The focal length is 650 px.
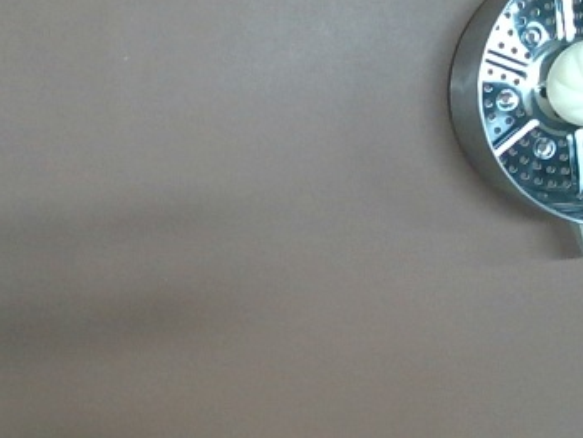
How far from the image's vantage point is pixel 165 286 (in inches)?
25.06

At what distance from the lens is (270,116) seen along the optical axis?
24.28 inches

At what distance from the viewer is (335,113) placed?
2.037 feet

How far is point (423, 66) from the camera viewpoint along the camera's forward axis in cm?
62.0

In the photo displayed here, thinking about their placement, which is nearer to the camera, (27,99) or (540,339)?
(27,99)

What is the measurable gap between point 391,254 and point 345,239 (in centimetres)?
4.8

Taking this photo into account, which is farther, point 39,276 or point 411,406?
point 411,406

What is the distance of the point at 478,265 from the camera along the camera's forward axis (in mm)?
657

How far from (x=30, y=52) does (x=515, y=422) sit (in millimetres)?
609

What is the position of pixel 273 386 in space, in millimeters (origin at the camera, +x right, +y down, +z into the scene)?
(-19, 172, 663)

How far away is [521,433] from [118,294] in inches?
17.43

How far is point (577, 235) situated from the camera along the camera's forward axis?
0.60 meters

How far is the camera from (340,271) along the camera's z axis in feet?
2.12

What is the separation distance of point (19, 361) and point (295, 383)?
283 mm

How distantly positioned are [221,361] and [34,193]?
249 millimetres

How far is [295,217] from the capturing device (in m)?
0.64

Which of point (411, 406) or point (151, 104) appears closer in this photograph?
point (151, 104)

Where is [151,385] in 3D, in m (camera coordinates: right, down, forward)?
(-0.144, 0.170, 0.653)

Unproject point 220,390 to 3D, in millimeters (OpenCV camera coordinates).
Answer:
(-74, 175, 659)

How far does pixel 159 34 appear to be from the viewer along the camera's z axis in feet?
1.96

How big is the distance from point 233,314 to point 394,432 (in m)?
0.21
